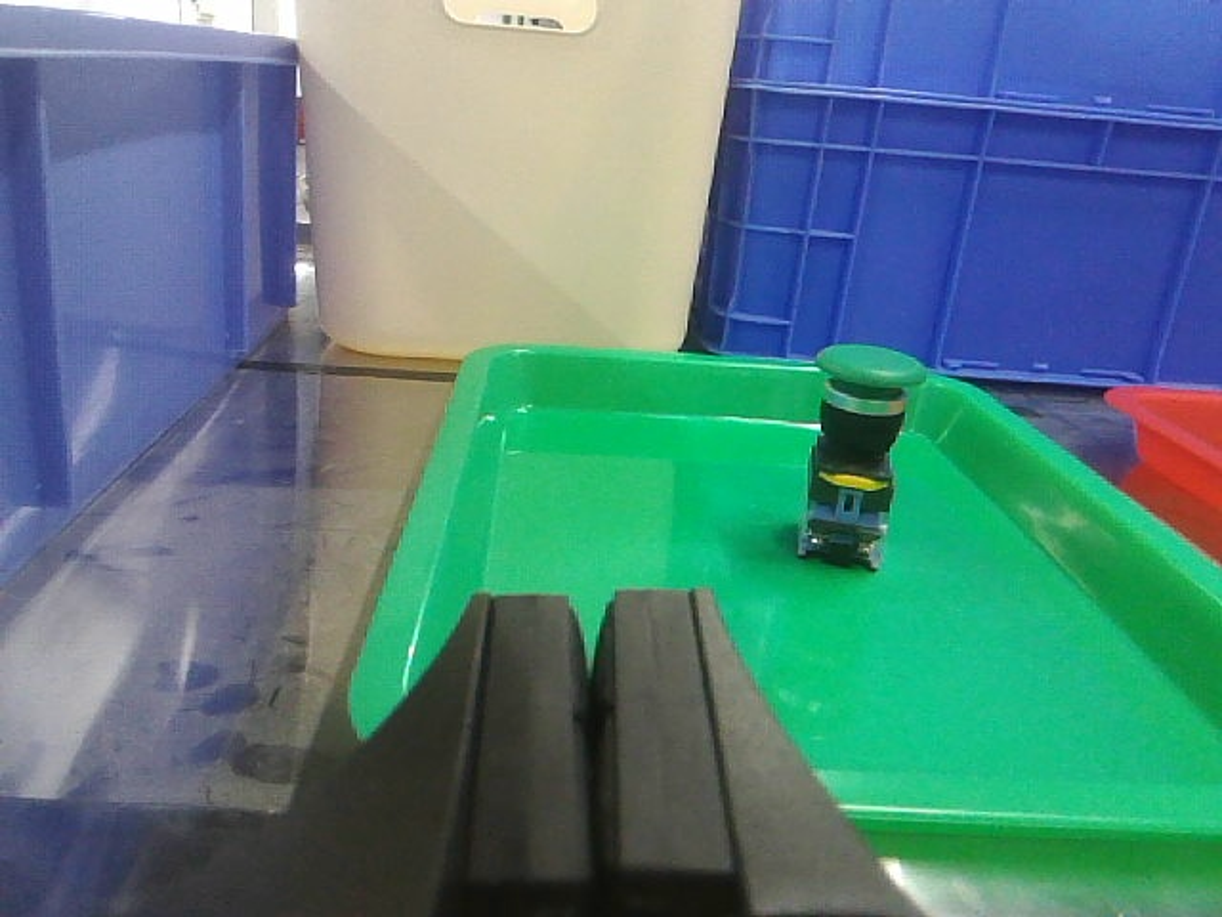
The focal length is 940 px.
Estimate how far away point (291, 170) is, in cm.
53.5
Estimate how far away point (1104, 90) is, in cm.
53.2
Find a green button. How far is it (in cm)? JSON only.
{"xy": [863, 363], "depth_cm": 32.8}
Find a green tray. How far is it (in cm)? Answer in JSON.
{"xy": [1020, 677], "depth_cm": 28.7}
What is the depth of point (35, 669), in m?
0.254
